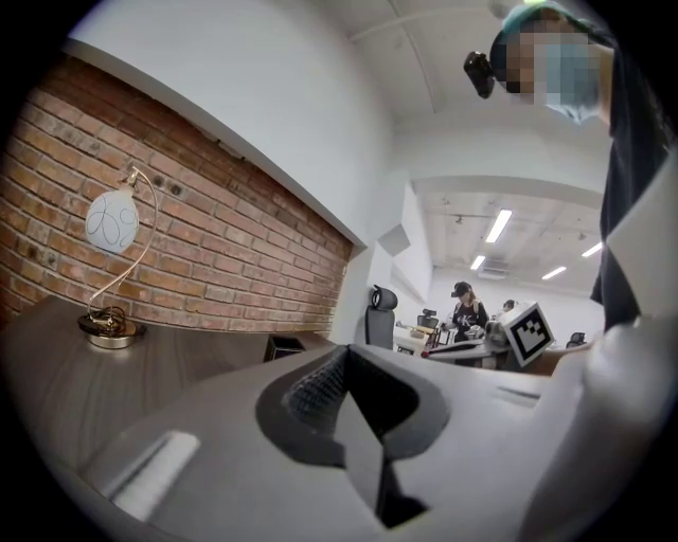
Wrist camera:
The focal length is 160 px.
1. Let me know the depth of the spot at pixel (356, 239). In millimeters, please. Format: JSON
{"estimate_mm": 1060}
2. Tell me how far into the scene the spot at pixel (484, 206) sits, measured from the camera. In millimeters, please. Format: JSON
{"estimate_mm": 2164}
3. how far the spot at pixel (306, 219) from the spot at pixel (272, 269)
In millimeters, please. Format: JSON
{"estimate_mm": 325}
